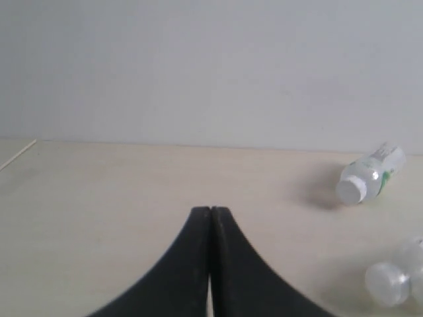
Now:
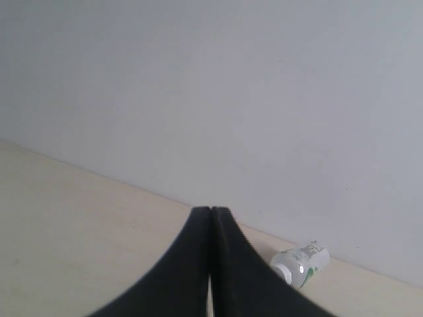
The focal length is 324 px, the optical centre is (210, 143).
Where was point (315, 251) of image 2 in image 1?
[387, 154]
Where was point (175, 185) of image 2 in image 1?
[222, 132]
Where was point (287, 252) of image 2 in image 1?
[356, 163]
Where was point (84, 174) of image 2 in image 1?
[134, 148]
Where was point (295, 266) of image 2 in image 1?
[368, 174]
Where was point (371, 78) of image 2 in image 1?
out of view
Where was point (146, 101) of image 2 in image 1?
[165, 58]
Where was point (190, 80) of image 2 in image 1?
[201, 19]
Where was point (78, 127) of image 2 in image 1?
[113, 106]
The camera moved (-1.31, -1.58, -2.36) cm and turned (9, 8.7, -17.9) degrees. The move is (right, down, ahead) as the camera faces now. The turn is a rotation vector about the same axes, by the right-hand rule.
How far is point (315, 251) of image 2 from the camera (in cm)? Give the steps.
In image 1: (387, 154)
Lens distortion: small
Corrected for the turn = (387, 154) rotated by (-9, -8.7, 17.9) degrees = (313, 247)
Shift in y = 247 - 251 = -4 px, too small to triangulate
Depth ~ 60.9 cm
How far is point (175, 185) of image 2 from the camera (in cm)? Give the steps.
In image 1: (222, 132)
Lens distortion: small
Corrected for the turn = (222, 132) rotated by (-9, -8.7, 17.9) degrees = (168, 179)
Shift in x = 168 - 175 = -7 px, too small to triangulate
Depth ~ 70.9 cm
